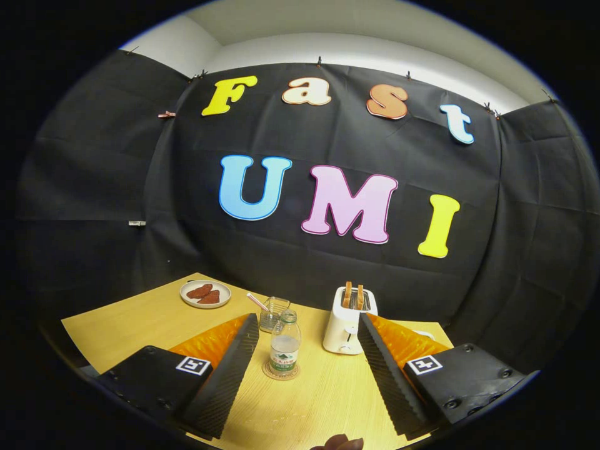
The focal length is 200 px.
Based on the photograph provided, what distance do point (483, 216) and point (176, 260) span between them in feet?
5.052

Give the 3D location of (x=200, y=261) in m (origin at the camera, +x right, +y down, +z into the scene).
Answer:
(-0.512, 0.208, 0.945)

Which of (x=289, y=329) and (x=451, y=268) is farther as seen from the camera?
(x=451, y=268)

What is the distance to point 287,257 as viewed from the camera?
2.658ft

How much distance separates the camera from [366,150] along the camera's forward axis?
735mm

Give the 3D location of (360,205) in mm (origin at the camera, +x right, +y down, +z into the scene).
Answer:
(227, -86, 742)

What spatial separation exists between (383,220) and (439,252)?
28.9cm

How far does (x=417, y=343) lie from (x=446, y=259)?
2.645ft

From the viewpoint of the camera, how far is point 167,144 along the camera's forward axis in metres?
0.916

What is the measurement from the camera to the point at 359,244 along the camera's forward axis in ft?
2.454

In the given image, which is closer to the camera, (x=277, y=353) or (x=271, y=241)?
(x=277, y=353)

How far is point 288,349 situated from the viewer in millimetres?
312

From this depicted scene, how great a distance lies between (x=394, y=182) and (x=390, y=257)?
0.331 m

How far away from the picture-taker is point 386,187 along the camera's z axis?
0.720m

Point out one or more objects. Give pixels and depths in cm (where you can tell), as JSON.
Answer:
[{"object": "wooden table", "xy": [312, 400]}, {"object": "clear glass cup", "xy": [273, 312]}, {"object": "small square marker tag", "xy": [193, 365], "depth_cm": 5.8}, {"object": "white toaster", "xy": [346, 322], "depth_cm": 42.0}, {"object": "small pale plate", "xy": [205, 294], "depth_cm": 67.4}, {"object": "bottle", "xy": [285, 344], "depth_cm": 31.3}]

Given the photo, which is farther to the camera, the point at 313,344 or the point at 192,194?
the point at 192,194

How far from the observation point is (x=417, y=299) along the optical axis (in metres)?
0.708

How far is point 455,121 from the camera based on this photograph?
638 mm
